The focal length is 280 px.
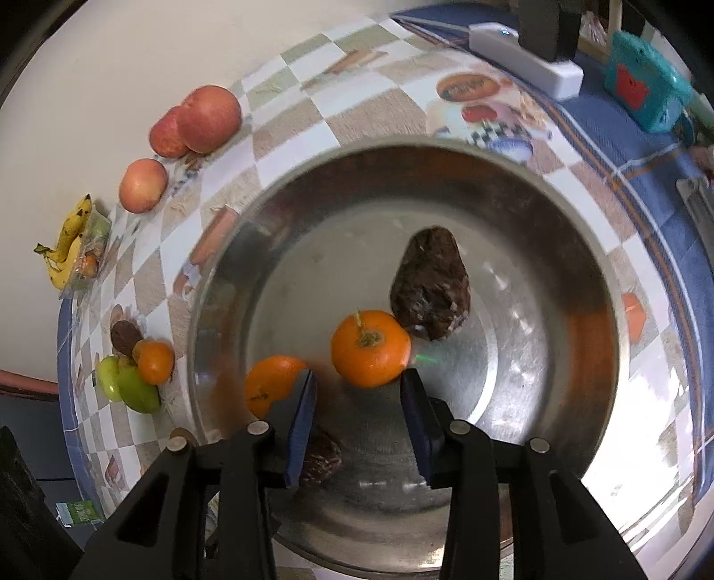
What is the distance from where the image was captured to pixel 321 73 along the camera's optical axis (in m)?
0.219

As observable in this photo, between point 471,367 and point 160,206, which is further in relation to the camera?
point 160,206

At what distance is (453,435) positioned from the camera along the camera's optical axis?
75mm

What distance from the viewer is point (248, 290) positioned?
165 millimetres

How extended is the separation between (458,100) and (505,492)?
0.244 meters

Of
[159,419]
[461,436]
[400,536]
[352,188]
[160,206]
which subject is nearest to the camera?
[461,436]

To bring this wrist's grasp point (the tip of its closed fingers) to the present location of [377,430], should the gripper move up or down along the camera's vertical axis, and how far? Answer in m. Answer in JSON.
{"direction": "down", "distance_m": 0.028}

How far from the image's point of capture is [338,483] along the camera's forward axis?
133 mm

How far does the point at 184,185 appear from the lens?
240 millimetres

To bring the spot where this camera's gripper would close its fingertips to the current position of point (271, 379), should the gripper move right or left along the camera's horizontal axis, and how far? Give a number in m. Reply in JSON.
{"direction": "left", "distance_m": 0.041}

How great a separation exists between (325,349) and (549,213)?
0.449 ft

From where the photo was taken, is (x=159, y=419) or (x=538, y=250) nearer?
(x=538, y=250)

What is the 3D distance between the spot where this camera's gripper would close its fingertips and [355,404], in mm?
19

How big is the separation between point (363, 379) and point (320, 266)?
78 mm

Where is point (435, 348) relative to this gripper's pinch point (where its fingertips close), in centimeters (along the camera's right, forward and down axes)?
(3.9, 0.4, -1.6)

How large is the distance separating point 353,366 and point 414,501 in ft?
0.283

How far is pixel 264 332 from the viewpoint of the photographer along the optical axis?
0.539 ft

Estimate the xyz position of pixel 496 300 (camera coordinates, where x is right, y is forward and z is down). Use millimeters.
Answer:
(72, 127, -4)

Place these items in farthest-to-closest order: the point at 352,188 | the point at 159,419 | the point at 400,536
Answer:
the point at 159,419 → the point at 352,188 → the point at 400,536

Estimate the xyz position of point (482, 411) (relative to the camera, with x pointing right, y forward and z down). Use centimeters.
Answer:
(6.3, 11.9, 5.2)

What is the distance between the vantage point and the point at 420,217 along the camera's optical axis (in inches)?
5.76

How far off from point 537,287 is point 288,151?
19.4cm

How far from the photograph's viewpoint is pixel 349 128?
0.557ft

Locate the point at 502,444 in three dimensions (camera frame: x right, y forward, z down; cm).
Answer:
(5.0, 7.4, 4.6)

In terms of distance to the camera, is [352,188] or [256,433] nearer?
[256,433]

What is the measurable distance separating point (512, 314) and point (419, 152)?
0.097 metres

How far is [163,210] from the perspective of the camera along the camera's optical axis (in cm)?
24.3
